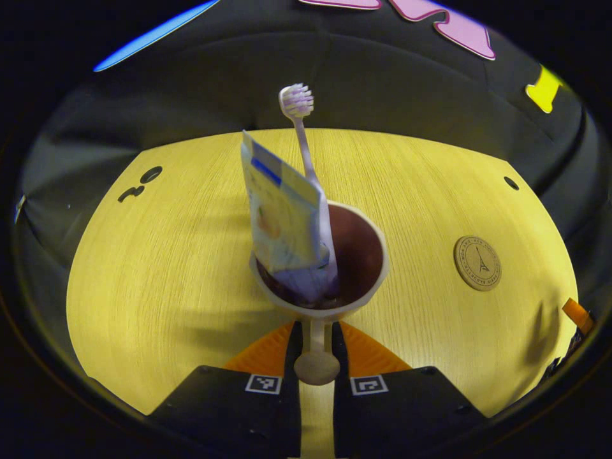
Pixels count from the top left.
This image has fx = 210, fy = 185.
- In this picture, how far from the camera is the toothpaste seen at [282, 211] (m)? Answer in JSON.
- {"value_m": 0.064}
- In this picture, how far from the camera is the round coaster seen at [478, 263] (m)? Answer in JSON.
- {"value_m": 0.182}
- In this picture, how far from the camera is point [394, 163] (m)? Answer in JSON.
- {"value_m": 0.294}
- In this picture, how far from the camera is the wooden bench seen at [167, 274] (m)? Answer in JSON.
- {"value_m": 0.177}
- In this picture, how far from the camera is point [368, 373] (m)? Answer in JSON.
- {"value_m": 0.067}
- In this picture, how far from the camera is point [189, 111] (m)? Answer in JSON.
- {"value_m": 0.279}
